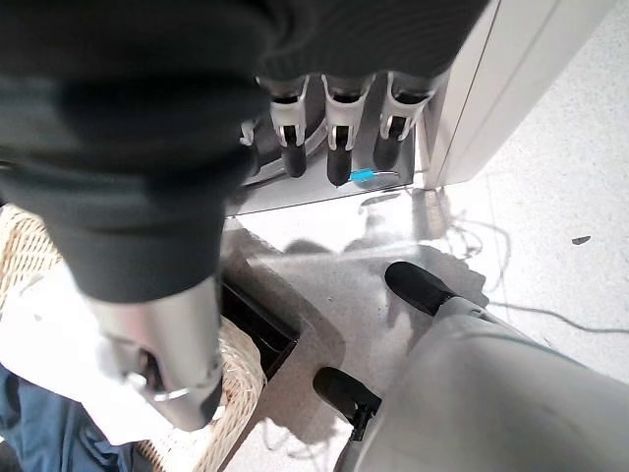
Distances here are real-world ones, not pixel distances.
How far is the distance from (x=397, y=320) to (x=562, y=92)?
0.52m

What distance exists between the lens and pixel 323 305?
0.66 m

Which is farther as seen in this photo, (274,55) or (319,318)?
(319,318)

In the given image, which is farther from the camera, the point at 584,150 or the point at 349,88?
the point at 584,150

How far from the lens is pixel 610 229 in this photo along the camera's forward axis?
54.7cm

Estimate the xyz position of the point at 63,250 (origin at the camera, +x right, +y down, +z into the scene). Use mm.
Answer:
(-46, 0, 61)

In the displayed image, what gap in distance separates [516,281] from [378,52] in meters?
0.65

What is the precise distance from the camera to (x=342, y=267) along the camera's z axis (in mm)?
652

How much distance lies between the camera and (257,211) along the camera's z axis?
693 millimetres

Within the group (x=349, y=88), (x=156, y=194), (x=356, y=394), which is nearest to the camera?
(x=156, y=194)

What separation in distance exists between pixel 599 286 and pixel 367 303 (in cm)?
40.7

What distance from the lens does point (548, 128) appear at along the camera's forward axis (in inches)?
22.66

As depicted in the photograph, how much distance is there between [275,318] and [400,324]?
0.26 meters

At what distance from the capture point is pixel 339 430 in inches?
25.28

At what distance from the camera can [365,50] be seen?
6.5 cm

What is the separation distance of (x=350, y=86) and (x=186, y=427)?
0.14 m

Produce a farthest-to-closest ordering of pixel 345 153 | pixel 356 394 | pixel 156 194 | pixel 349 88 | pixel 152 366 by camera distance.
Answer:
1. pixel 356 394
2. pixel 345 153
3. pixel 349 88
4. pixel 152 366
5. pixel 156 194

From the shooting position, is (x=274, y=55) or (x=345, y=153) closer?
(x=274, y=55)

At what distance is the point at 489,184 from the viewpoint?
0.59 metres

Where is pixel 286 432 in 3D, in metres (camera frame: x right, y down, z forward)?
(-0.028, 0.391, 0.671)

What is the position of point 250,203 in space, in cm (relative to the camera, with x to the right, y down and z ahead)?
(-10.0, -9.7, 62.5)

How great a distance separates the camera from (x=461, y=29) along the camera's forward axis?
0.206 ft
